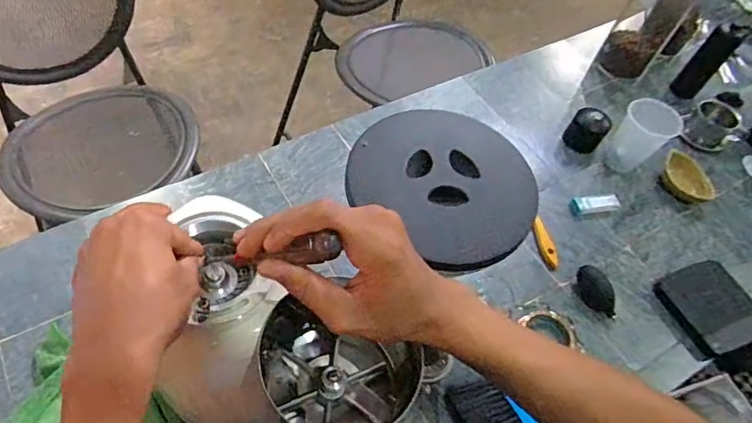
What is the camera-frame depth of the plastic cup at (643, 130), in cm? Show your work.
Edges: (603, 162), (674, 108)
True size parallel to the image plane ≈ 15.1 cm
Size in the image = √((674 − 603)² + (162 − 108)²) = 89 px
Focal length ≈ 510 px
Depth = focal length × true size / size in the image = 510 × 15.1 / 89 = 86.5 cm
